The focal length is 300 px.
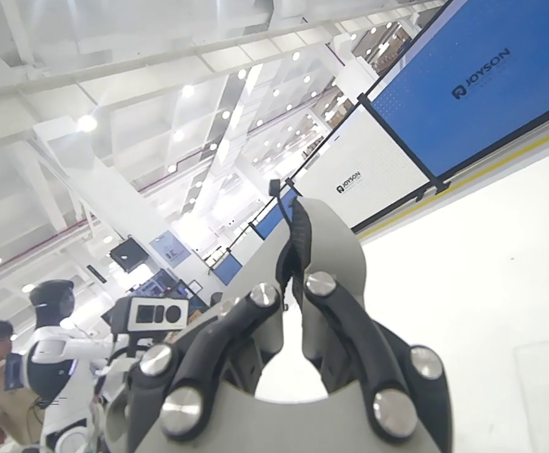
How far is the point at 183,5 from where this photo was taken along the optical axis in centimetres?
632.1

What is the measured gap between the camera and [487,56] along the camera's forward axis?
1.664m

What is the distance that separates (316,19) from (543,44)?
29.426 ft

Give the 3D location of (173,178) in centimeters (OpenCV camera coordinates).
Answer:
(-303.2, -151.7, 887.6)

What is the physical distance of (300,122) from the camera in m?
9.432

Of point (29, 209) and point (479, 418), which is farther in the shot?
point (29, 209)

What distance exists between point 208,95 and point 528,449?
859.3 centimetres

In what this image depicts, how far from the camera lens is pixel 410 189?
2441 mm

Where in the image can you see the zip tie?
[278,201]

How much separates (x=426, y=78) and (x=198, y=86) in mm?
6634

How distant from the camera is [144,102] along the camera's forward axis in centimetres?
669.3

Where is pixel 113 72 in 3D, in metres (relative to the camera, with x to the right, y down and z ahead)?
(-3.374, -3.289, 6.151)

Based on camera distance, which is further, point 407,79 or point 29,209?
point 29,209

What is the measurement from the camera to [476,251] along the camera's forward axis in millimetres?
328

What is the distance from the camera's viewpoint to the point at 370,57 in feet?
30.414

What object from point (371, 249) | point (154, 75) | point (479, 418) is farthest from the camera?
point (154, 75)

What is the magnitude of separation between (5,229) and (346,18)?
1139.1cm

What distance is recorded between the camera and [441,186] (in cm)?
225.5
